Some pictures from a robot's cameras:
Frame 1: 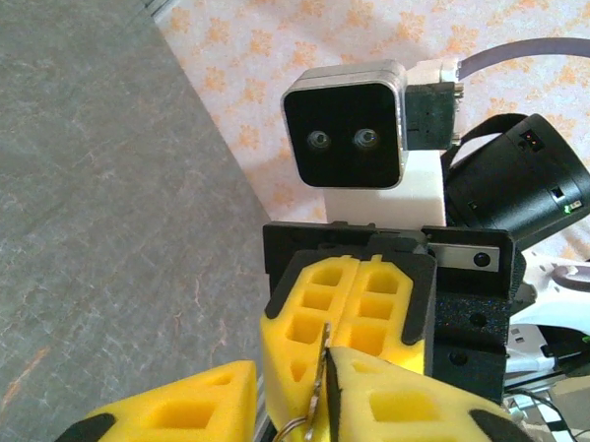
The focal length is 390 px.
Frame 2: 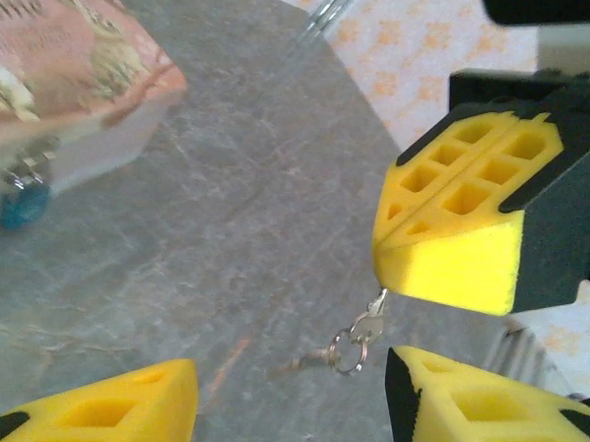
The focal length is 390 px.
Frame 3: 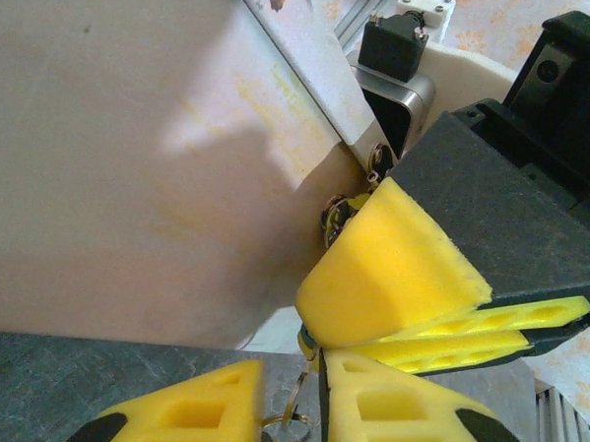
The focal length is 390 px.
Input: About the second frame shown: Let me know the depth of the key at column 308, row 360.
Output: Looks like 0.325m.
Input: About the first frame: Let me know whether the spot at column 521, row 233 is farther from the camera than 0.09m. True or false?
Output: True
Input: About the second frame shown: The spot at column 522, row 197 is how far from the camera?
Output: It's 0.098m away.
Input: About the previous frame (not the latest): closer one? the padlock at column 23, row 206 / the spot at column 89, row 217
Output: Pretty sure it's the padlock at column 23, row 206.
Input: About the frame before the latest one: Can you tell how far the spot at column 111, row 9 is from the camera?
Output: Around 0.255m.
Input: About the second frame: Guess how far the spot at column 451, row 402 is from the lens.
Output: That's 0.066m.
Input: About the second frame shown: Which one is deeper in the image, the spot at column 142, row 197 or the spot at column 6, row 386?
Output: The spot at column 142, row 197 sits farther back.
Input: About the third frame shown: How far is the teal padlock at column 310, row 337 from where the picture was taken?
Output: About 0.099m.
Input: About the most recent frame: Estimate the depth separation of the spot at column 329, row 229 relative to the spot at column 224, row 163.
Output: 0.036m.
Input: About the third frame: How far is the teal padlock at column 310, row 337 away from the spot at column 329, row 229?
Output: I'd say 0.033m.
